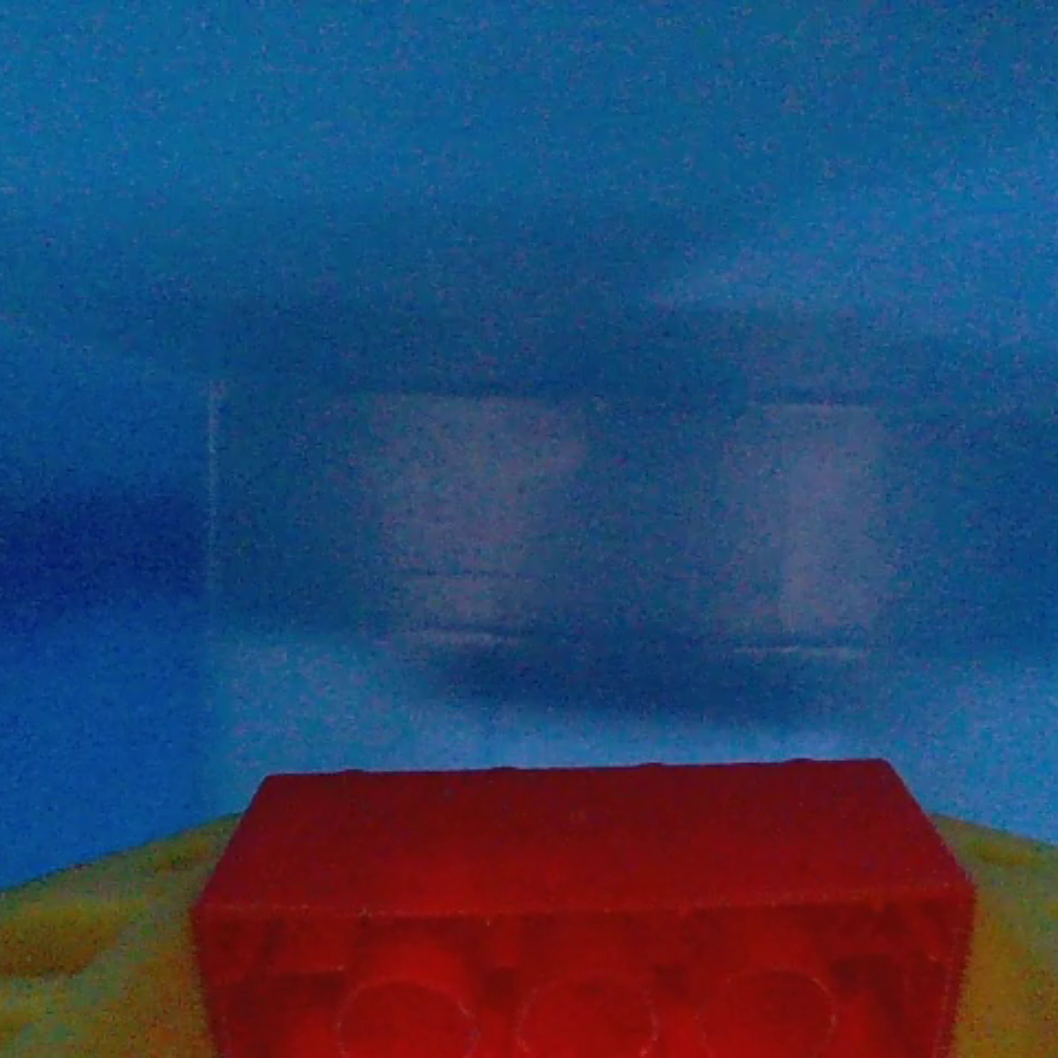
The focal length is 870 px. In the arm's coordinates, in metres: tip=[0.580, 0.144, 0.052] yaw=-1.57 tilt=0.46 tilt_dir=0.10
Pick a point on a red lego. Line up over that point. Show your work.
Red lego: at (585, 893)
Going straight down, the gripper lands at: (584, 858)
Gap right in the image ≈ 0.001 m
Gap up in the image ≈ 0.006 m, after correcting for the viewing angle (in raw pixels, the point is below the landing spot)
Image right, in the arm's axes = (cos(yaw), sin(yaw)) = (cos(-1.57), sin(-1.57)) = (0.001, -1.000)
Image up, in the arm's axes = (-sin(yaw), cos(yaw)) = (1.000, 0.001)
Move = gap right × image right + gap up × image up = 0.001 × (0.001, -1.000) + 0.006 × (1.000, 0.001) = (0.006, -0.001) m
Goal = tip + move = (0.580, 0.144) + (0.006, -0.001) = (0.586, 0.143) m
Length of the move = √(0.006² + (-0.001)²) = 0.006 m
Already lined up (within 0.02 m)? 0.006 < 0.02, so yes
